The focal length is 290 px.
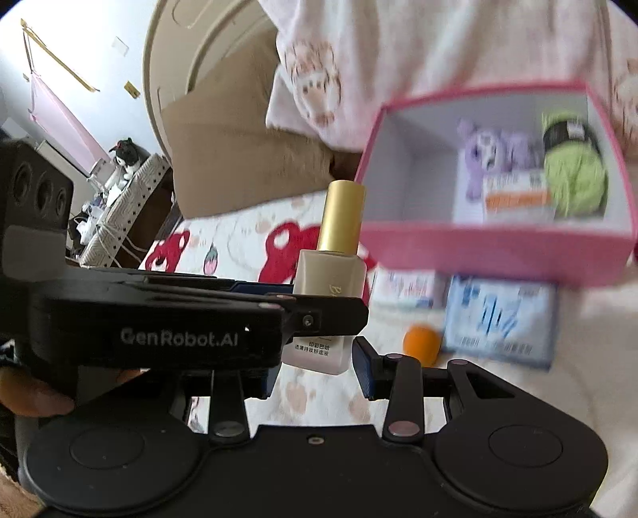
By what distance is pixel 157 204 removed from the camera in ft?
4.263

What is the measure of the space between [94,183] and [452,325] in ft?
5.633

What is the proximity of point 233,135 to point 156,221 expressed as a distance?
1.008m

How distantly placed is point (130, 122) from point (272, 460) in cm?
151.2

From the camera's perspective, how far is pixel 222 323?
76 mm

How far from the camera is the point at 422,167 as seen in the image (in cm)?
39.7

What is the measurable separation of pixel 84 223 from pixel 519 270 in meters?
1.638

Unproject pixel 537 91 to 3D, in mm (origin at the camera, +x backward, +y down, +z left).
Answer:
(-212, -206, -247)

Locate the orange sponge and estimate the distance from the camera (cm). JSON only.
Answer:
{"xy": [423, 343], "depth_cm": 27.7}

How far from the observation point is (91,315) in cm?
5.7

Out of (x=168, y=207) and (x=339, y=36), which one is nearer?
(x=339, y=36)

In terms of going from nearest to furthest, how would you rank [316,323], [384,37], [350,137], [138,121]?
[316,323] < [384,37] < [350,137] < [138,121]

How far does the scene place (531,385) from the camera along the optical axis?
0.686 feet

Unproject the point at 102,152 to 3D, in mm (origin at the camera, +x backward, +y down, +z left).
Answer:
(-1402, -782, 1364)

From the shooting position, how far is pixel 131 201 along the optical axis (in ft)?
3.900

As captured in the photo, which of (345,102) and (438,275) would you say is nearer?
(438,275)

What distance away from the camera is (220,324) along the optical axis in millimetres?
76

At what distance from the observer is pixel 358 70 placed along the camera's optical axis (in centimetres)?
32.1
